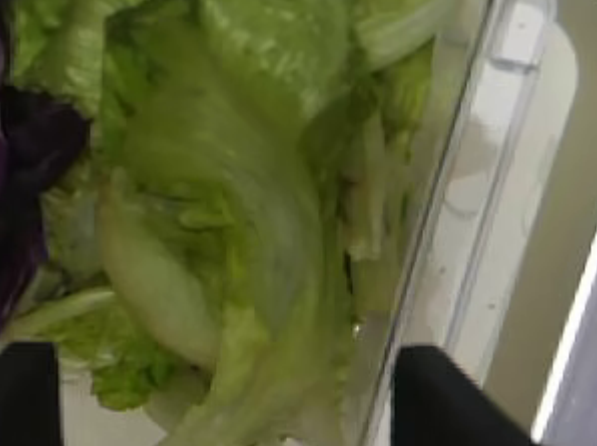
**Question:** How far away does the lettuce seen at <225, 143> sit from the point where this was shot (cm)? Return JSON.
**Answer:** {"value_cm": 20.7}

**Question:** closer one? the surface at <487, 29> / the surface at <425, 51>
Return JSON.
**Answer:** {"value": "surface at <487, 29>"}

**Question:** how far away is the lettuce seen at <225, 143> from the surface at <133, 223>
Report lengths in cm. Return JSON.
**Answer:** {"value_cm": 2.9}

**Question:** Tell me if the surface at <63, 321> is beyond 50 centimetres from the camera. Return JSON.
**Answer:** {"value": false}

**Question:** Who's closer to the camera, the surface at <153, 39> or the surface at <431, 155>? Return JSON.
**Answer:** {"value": "surface at <153, 39>"}

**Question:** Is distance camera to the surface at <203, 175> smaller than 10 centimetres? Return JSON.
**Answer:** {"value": false}

